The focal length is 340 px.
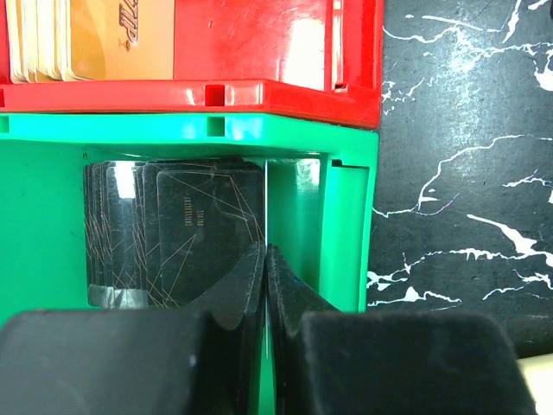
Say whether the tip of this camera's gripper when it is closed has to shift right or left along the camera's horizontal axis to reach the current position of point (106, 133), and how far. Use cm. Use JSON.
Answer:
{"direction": "left", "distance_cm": 5.7}

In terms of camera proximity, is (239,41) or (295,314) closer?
(295,314)

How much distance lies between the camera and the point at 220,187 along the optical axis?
173mm

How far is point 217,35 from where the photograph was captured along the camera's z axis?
185 millimetres

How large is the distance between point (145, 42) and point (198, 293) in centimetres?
13.7

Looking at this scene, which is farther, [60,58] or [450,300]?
[450,300]

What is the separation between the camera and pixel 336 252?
14.5 centimetres

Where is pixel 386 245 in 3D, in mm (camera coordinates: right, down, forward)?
(62, 19, 181)

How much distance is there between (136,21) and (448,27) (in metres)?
0.158

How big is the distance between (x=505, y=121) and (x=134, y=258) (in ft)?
0.675

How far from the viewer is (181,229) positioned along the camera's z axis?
17.9 cm

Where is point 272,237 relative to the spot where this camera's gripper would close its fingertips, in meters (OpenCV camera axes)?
(0.003, -0.003, 0.038)

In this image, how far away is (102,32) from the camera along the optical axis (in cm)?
16.1

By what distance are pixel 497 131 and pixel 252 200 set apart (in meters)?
0.125

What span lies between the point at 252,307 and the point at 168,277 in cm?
11.6

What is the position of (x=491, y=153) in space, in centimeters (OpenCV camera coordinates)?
(10.9, -2.8, 16.5)

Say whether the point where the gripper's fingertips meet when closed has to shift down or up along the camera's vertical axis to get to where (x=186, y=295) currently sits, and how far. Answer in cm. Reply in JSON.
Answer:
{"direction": "down", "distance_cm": 2.7}

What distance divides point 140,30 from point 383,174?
0.149 m

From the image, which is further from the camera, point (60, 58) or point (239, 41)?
point (239, 41)

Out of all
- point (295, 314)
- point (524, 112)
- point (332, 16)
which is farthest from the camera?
point (524, 112)

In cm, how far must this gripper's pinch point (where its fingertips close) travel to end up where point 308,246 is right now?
3.9

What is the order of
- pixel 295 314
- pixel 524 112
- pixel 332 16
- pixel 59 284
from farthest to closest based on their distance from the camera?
pixel 59 284 → pixel 524 112 → pixel 332 16 → pixel 295 314

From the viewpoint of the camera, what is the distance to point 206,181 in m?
0.174

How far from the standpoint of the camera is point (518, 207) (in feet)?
0.542

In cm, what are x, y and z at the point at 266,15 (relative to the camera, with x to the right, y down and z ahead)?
(-0.2, -10.3, 17.8)

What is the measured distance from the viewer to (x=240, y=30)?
7.17 inches

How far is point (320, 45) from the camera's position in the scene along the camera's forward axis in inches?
6.85
